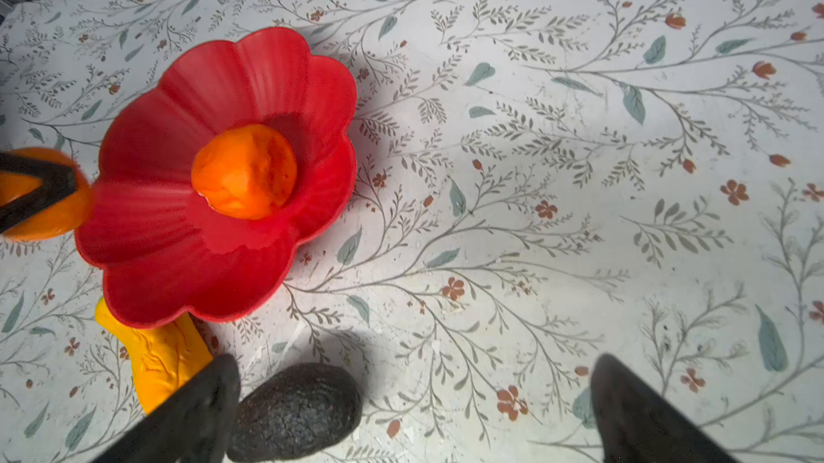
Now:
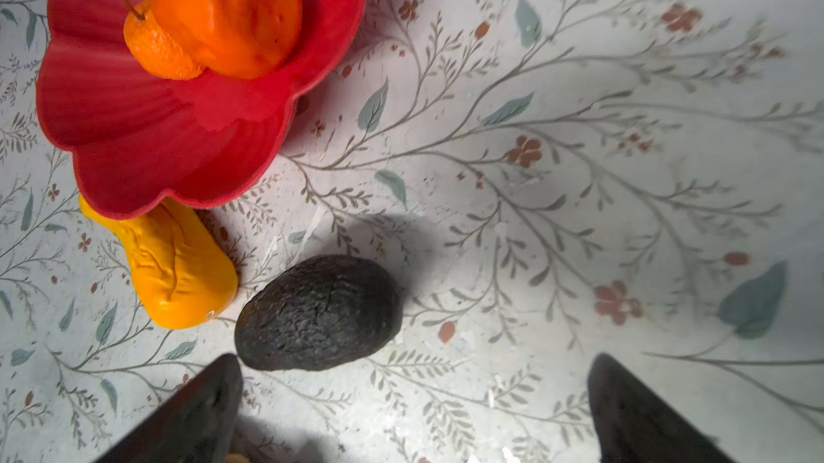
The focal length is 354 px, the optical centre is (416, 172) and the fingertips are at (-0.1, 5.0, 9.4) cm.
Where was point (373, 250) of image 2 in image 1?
[341, 360]
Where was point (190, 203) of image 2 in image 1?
[206, 318]
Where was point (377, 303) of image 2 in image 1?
[345, 401]
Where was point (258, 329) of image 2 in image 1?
[249, 423]
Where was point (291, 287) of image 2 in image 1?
[281, 388]
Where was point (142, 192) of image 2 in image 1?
[160, 305]
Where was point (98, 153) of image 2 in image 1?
[124, 269]
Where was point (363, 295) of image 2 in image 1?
[336, 394]
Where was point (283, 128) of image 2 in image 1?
[288, 266]
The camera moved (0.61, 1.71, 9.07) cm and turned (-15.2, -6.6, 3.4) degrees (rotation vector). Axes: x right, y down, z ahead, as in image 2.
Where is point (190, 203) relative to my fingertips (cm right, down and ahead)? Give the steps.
In image 1: (206, 318)
Lens distortion: small
With the camera's turn undone = (206, 318) rotated by (15.2, 6.6, -3.4) degrees = (275, 221)
Disparity in x = 275 - 190 = 85 px
Pixels from centre = 275 - 416 = -141 px
Depth = (focal length * move right - pixels from centre * move ahead) / disparity = (354 * 0.61 - (-141) * 9.07) / 85 = (215.94 - (-1278.87)) / 85 = 1494.81 / 85 = 17.6 cm
Right of the camera = (x - centre x) * depth / focal length = (190 - 416) * 17.6 / 354 = -11.2 cm
Down from the camera = (y - centre y) * depth / focal length = (203 - 172) * 17.6 / 354 = 1.5 cm
From the fingertips = (right, down, depth) - fingertips = (-11.2, 1.5, 17.6) - (-0.1, 5.0, 9.4) = (-11.1, -3.5, 8.2) cm
Would closing now pinch that exact spot? no
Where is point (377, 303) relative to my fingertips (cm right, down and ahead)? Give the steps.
In image 1: (345, 401)
Lens distortion: small, but non-square pixels can throw off triangulation
Depth by eye ≈ 15.3 cm
Right of the camera ≈ -1.7 cm
Down from the camera ≈ 5.3 cm
From the fingertips = (right, down, depth) - fingertips = (-1.7, 5.3, 15.3) - (-0.1, 5.0, 9.4) = (-1.6, 0.3, 5.9) cm
Would closing now pinch that exact spot? no
